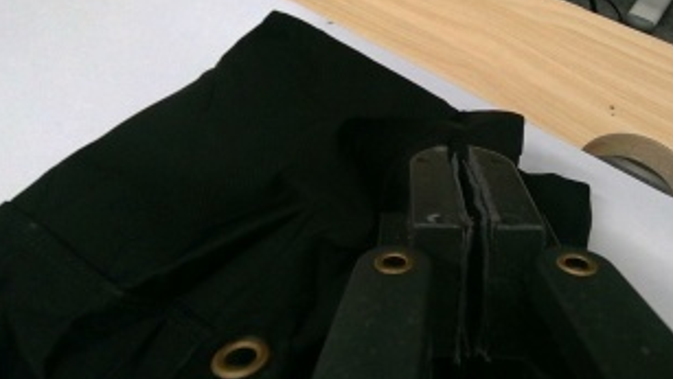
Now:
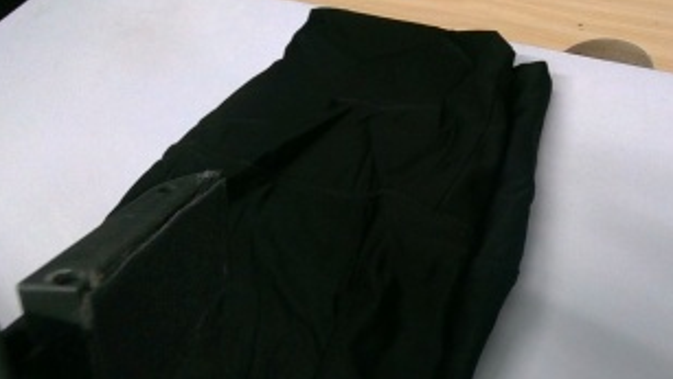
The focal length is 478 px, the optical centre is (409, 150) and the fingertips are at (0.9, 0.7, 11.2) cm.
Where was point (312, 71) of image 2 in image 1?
[256, 110]
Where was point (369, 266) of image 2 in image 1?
out of view
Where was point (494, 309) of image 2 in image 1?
out of view
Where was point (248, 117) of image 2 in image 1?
[141, 183]
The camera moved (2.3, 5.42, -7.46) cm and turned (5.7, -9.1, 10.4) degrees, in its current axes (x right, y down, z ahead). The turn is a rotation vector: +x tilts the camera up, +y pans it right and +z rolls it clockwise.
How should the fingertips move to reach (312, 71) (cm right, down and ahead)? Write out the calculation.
In image 1: (256, 110)
Lens distortion: small
Without the rotation = (256, 110) rotated by (-5.7, 9.1, -10.4) degrees = (336, 179)
Shift in y = 179 - 71 = 108 px
Pixels from centre = 179 - 150 = 29 px
Depth = (focal length × move down - pixels from centre × move ahead) / shift = (478 × 5.42 - 29 × (-7.46)) / 108 = (2590.76 - (-216.34)) / 108 = 2807.1 / 108 = 26.0 cm
Right of the camera = (x - centre x) × depth / focal length = (312 - 409) × 26.0 / 478 = -5.3 cm
Down from the camera = (y - centre y) × depth / focal length = (71 - 150) × 26.0 / 478 = -4.3 cm
Offset = (right, down, depth) - fingertips = (-5.3, -4.3, 26.0) - (0.9, 0.7, 11.2) = (-6.2, -5.0, 14.8) cm
Is that point where the fingertips would close? no
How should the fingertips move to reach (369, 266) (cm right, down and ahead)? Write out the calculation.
In image 1: out of view, so can't triangulate
Depth by eye ≈ 16.3 cm
Right of the camera = (x - centre x) × depth / focal length = (369 - 409) × 16.3 / 478 = -1.4 cm
Down from the camera = (y - centre y) × depth / focal length = (266 - 150) × 16.3 / 478 = 4.0 cm
Offset = (right, down, depth) - fingertips = (-1.4, 4.0, 16.3) - (0.9, 0.7, 11.2) = (-2.3, 3.3, 5.1) cm
Is that point where the fingertips would close? no
